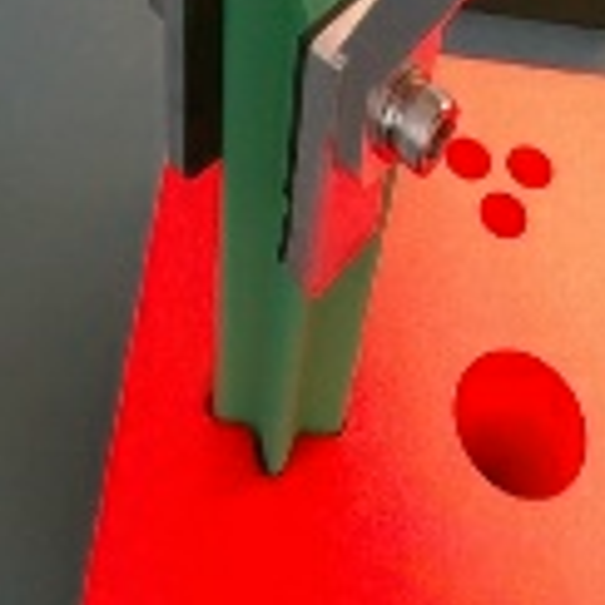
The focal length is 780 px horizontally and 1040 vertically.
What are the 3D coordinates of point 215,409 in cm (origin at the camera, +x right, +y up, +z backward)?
(-2.3, -2.1, -20.6)

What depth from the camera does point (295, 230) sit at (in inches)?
5.66

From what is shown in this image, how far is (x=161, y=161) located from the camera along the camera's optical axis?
318mm

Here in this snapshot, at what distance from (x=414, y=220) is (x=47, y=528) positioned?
137mm

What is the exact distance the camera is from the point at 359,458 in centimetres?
20.6

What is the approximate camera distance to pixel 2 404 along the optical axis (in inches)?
10.15

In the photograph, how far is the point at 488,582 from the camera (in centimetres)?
19.4

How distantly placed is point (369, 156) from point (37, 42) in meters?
0.265

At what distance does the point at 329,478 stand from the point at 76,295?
4.96 inches

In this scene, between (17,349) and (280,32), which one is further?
(17,349)

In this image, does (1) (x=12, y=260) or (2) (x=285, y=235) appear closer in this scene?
(2) (x=285, y=235)

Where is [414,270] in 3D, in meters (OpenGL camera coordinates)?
(0.033, 0.007, -0.238)

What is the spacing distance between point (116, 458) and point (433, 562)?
0.083m

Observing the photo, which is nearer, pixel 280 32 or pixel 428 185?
pixel 280 32

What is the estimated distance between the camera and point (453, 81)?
0.920ft

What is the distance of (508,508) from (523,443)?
4.3 centimetres

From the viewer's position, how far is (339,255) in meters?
0.147

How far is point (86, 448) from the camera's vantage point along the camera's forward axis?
0.830ft

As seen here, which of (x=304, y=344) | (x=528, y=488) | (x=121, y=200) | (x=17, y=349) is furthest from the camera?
(x=121, y=200)

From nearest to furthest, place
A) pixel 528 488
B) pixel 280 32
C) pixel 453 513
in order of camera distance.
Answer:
pixel 280 32
pixel 453 513
pixel 528 488

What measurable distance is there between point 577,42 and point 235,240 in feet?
0.874

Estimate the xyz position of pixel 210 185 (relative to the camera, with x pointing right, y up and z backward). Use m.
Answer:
(-0.030, 0.028, -0.247)

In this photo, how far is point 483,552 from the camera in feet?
0.649
